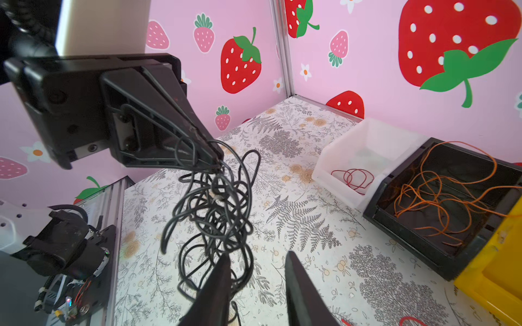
> What's the left-right separation from the fingertips to the black bin near (409, 239)? Round it. Reply in plain English.
Maybe 9 inches to the right.
> How far must the end effector move forward until its tips are level with the black bin near (409, 239)? Round it. Reply in plain English.
Approx. 5 inches.
